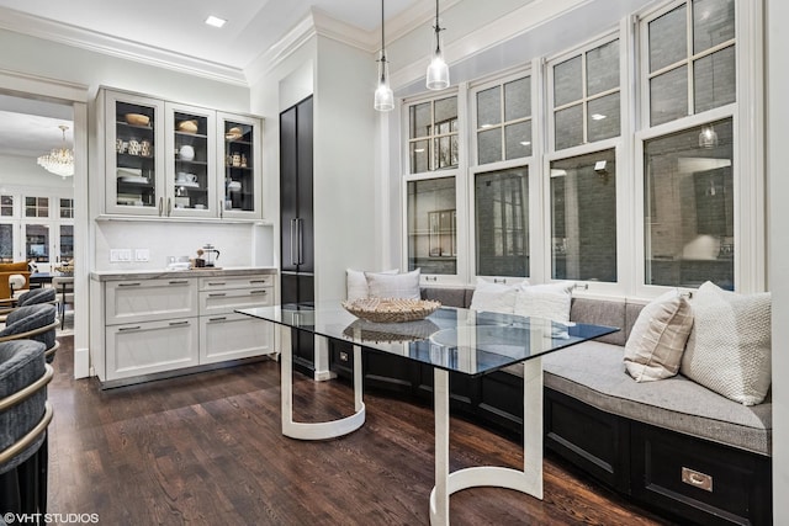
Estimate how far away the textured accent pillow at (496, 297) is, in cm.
324.4
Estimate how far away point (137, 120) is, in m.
4.074
